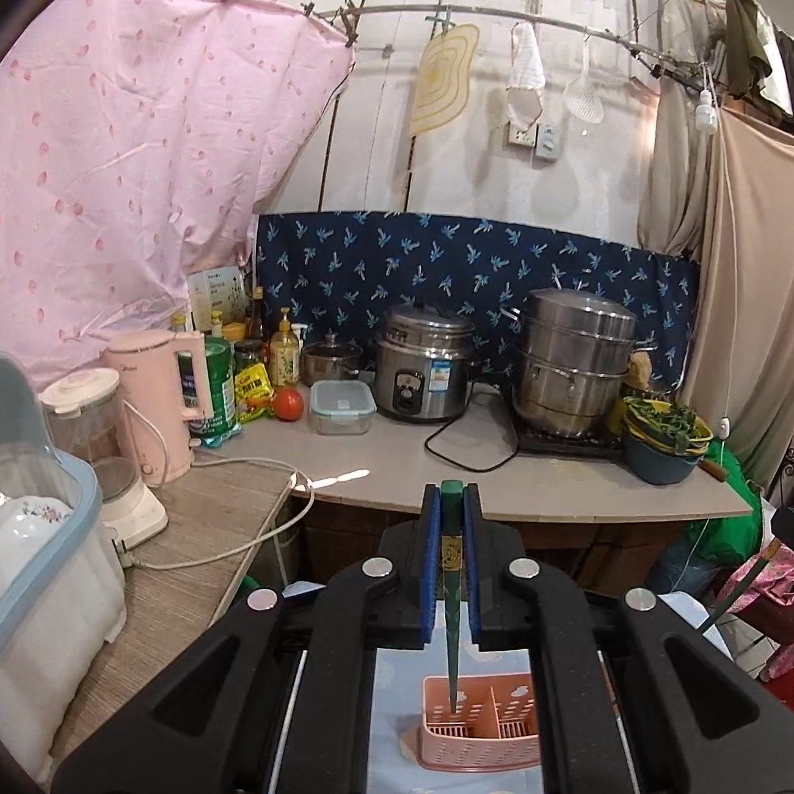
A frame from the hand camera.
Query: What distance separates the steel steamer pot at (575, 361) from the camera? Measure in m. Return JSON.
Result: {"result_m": 0.782}
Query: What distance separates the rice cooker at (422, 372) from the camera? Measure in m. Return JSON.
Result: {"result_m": 0.863}
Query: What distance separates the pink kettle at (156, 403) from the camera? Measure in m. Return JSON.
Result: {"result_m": 0.465}
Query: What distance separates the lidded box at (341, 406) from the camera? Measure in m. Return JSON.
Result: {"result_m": 0.807}
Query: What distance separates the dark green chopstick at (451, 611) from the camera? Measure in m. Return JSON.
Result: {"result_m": 0.125}
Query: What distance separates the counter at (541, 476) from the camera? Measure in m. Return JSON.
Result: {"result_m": 0.772}
